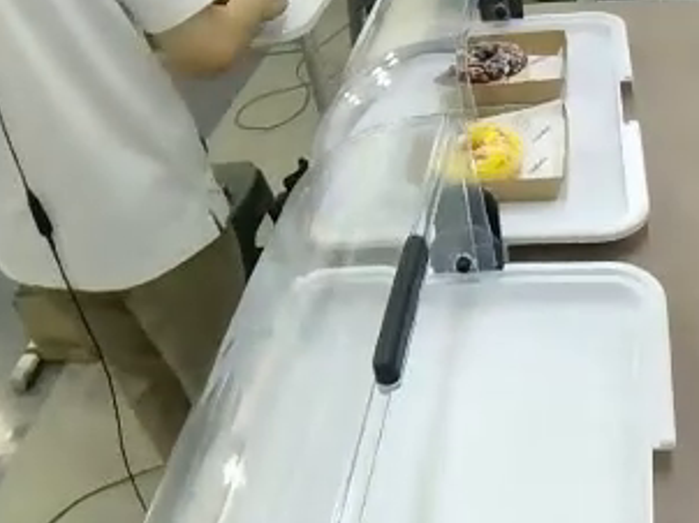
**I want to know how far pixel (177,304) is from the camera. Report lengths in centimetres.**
Depth: 102.7 centimetres.

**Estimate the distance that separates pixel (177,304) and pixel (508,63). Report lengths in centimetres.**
The distance is about 48.9 centimetres.

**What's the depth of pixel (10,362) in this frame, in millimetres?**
Maybe 2242 millimetres.

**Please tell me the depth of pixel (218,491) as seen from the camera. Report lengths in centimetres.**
The camera is 37.6 centimetres from pixel (218,491).

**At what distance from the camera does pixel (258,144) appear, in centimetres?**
282.5 centimetres or so.

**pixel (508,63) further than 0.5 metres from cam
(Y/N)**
Y.

